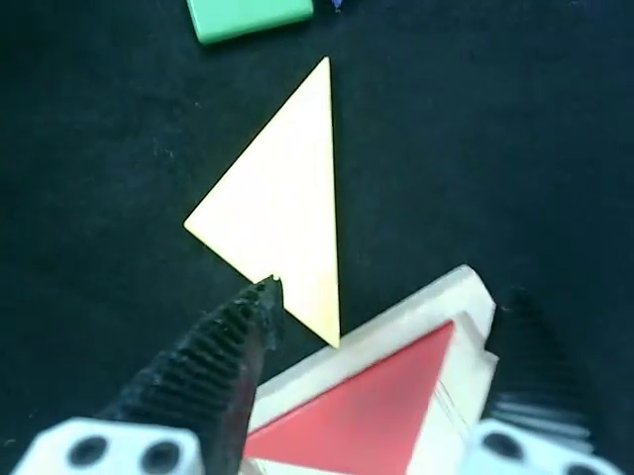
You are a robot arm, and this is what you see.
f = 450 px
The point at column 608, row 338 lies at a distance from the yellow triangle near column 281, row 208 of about 5.4 in.
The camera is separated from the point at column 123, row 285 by 6.1 in.
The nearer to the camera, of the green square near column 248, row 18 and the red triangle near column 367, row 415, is the green square.
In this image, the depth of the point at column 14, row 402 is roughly 6.5 in.
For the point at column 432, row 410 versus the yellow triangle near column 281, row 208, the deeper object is the point at column 432, row 410.
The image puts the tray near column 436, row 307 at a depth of 6.3 in.
